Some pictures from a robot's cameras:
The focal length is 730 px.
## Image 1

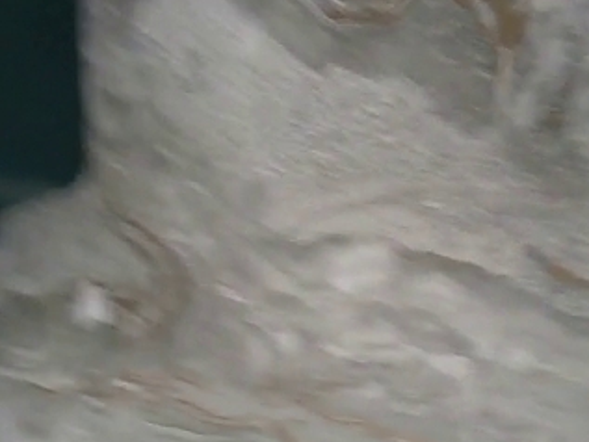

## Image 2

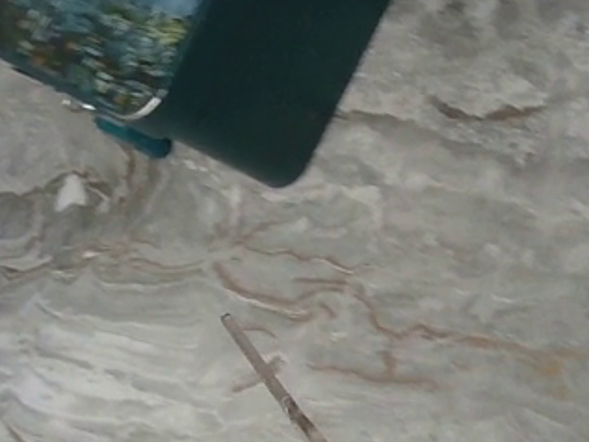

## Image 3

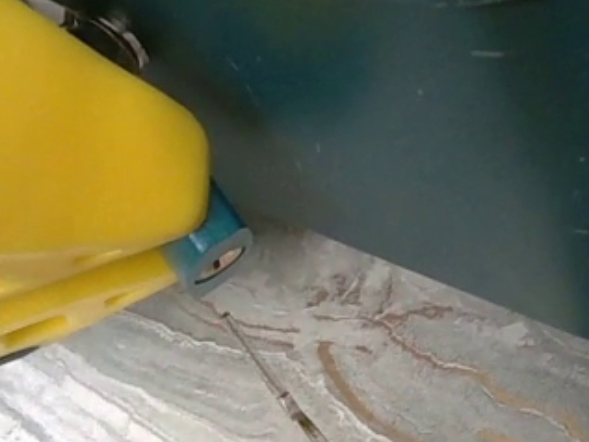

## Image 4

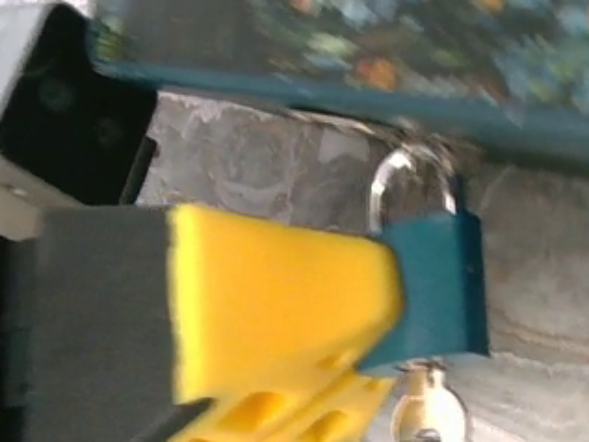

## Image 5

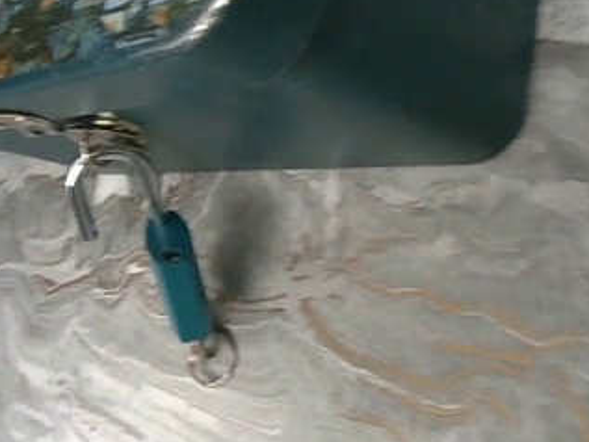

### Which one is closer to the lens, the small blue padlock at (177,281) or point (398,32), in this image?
point (398,32)

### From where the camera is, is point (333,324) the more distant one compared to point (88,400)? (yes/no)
no

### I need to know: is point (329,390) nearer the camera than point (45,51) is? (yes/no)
no

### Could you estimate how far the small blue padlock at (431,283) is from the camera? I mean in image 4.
approx. 117 millimetres

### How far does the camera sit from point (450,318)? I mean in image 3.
approx. 148 millimetres

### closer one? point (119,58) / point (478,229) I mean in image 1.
point (478,229)

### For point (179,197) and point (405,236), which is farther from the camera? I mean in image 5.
point (179,197)

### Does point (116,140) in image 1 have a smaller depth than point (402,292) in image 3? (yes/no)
no

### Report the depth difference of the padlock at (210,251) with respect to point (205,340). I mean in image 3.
approx. -70 millimetres

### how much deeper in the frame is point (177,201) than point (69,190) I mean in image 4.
approx. 119 millimetres

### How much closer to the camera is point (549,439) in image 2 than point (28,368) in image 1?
139 millimetres

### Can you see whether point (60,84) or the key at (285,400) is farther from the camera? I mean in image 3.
the key at (285,400)

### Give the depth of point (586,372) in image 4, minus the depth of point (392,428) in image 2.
-78 millimetres

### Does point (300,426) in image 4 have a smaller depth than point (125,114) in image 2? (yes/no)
yes

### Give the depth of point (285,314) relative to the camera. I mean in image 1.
approx. 241 millimetres

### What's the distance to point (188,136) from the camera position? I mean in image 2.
approx. 228 millimetres

